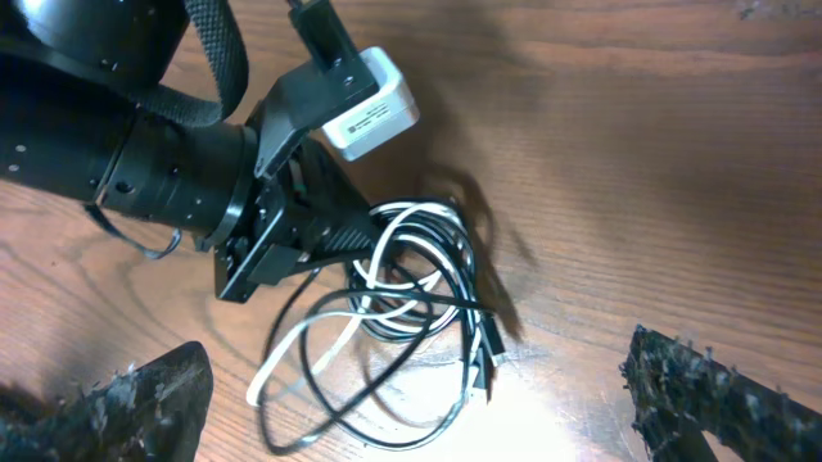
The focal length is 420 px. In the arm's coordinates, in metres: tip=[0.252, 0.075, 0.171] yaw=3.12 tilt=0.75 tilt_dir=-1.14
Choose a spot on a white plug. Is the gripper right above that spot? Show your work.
White plug: pixel (380, 117)
Spot straight below the gripper: (518, 349)
Offset right in the picture ≈ -0.035 m
Offset up in the picture ≈ 0.100 m
Picture right, in the arm's axes = (cos(yaw), sin(yaw)) = (cos(3.12), sin(3.12)) = (-1.000, 0.022)
Picture up, in the arm's axes = (-sin(yaw), cos(yaw)) = (-0.022, -1.000)
Move = offset right × picture right + offset up × picture up = -0.035 × (-1.000, 0.022) + 0.100 × (-0.022, -1.000) = (0.033, -0.101) m
Goal = tip + move = (0.252, 0.075) + (0.033, -0.101) = (0.285, -0.026) m
Length of the move = √(0.033² + (-0.101)²) = 0.106 m
Lined up (within 0.02 m)? 0.106 ≥ 0.02, so no
